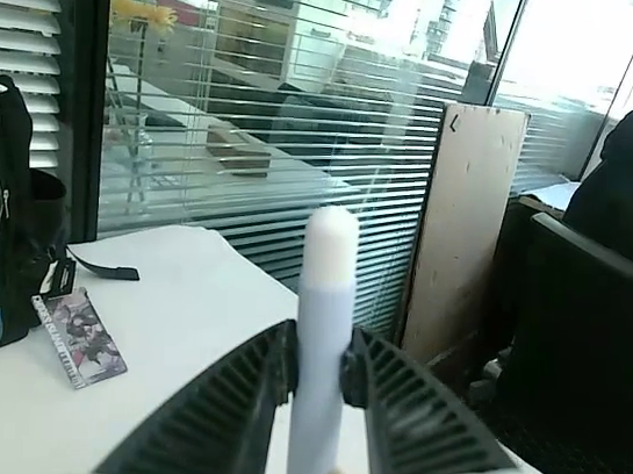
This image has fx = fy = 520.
Point (539, 436) and point (617, 277): which is further from the camera?
=> point (539, 436)
Point (501, 188) and point (54, 126): which is further from the camera?
=> point (501, 188)
Point (88, 400) and point (115, 33): which is further from the camera?
=> point (115, 33)
how far away is point (45, 49) from the camera in this shot
=> 24.1 in
How far are point (45, 49) and point (88, 400) from each other?
=> 15.6 in
If you measured straight from point (501, 188) to point (617, 277) with a ruler, what would you get?
=> 33.2 in
Find the distance between point (539, 436) and point (115, 33).
=> 30.8 in
